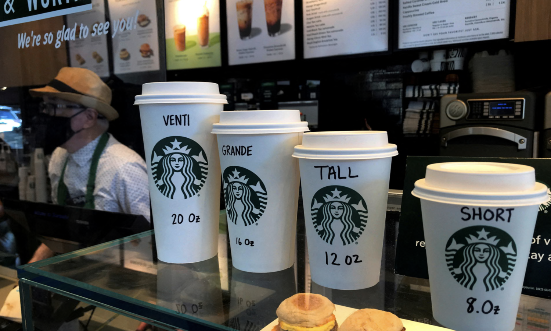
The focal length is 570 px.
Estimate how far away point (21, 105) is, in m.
1.794
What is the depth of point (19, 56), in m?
1.772
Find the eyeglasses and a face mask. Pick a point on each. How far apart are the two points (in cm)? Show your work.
Eyeglasses: at (57, 106), depth ≈ 178.7 cm
Face mask: at (58, 131), depth ≈ 180.8 cm
Offset across the image ≈ 7.7 cm
Depth offset = 180.8 − 178.7 = 2.1 cm
Straight-line distance = √(offset across the image² + depth offset²) = √(7.7² + 2.1²) = 8.0 cm
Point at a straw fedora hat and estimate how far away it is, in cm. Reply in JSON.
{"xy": [80, 90], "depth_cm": 178.2}
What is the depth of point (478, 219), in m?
0.840
